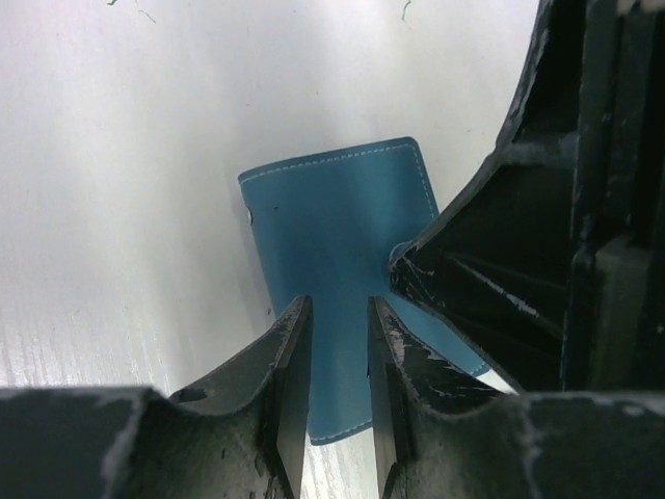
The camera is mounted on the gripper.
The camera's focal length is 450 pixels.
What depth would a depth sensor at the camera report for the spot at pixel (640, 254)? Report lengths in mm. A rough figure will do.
70 mm
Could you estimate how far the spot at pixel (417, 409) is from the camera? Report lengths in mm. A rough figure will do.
60 mm
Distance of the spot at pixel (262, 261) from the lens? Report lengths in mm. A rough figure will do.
169 mm
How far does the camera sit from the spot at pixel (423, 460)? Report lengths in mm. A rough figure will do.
55 mm
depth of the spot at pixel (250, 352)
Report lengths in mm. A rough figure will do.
95 mm
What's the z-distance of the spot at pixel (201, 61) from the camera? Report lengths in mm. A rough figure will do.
187 mm
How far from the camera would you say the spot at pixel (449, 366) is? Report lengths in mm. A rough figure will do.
88 mm
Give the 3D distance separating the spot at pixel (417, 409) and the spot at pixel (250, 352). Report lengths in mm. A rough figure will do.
45 mm
